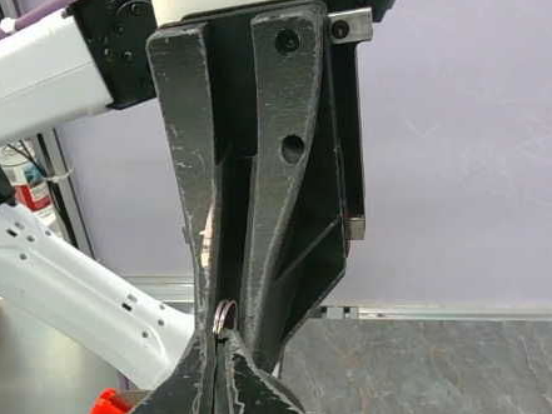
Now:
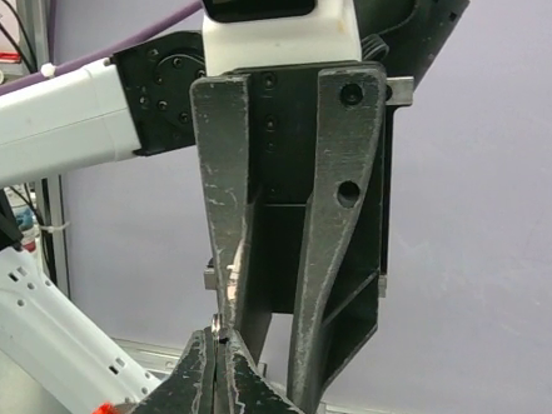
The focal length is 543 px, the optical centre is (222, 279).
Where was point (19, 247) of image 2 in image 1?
[13, 201]
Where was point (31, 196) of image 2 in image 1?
[30, 151]
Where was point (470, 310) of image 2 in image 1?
[495, 188]
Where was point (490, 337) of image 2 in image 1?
[520, 213]
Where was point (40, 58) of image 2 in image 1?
[4, 2]
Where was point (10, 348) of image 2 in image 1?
[24, 302]
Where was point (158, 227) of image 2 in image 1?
[160, 157]
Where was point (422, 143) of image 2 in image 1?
[420, 14]
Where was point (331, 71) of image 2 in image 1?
moved
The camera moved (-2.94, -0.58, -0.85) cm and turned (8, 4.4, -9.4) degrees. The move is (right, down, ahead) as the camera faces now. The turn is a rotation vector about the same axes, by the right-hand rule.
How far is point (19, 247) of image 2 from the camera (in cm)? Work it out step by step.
In image 1: (13, 201)
Lens distortion: small
Corrected for the turn = (13, 201) rotated by (-8, -4.4, 9.4) degrees = (-23, 239)
Disparity in x = -23 - 19 = -42 px
Pixels from centre = -23 - 222 = -245 px
Depth = (focal length * move right - pixels from centre * move ahead) / disparity = (543 * (-2.94) - (-245) * (-0.85)) / (-42) = (-1596.42 - 208.25) / (-42) = -1804.67 / (-42) = 43.0 cm
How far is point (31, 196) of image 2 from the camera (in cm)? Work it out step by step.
In image 1: (30, 151)
Lens distortion: small
Corrected for the turn = (30, 151) rotated by (-8, -4.4, 9.4) degrees = (5, 193)
Disparity in x = 5 - 31 = -26 px
Pixels from centre = 5 - 222 = -217 px
Depth = (focal length * move right - pixels from centre * move ahead) / disparity = (543 * (-2.94) - (-217) * (-0.85)) / (-26) = (-1596.42 - 184.45) / (-26) = -1780.87 / (-26) = 68.5 cm
